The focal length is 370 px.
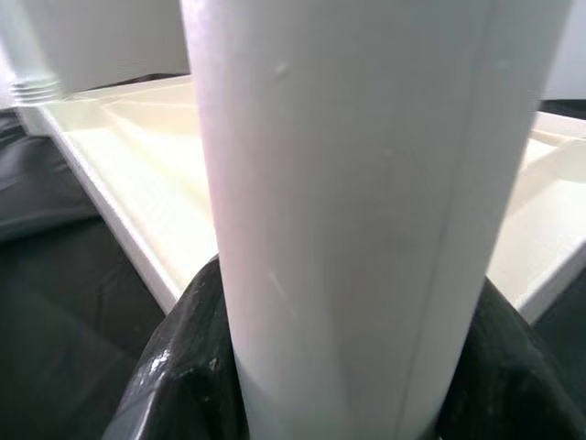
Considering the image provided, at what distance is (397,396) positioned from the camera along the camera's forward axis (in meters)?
0.055

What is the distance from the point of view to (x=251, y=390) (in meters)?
0.060

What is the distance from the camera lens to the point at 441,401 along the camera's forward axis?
6.0cm

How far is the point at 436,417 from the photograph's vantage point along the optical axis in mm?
61

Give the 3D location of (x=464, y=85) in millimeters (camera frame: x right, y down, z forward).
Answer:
(20, -16, 44)

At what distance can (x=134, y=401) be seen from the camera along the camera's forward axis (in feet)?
0.177

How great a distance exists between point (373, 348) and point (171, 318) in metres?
0.035

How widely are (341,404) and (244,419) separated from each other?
18 millimetres

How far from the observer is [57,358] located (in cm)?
18.0

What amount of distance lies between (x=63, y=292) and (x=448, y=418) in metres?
0.219

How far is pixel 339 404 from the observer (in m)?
0.056

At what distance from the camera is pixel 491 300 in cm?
6.3

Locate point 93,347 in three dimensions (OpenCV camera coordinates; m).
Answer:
(-0.099, 0.065, 0.184)

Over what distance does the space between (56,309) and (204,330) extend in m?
0.188

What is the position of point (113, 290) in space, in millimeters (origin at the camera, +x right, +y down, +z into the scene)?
(-102, 42, 211)

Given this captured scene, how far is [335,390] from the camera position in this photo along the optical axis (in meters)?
0.055
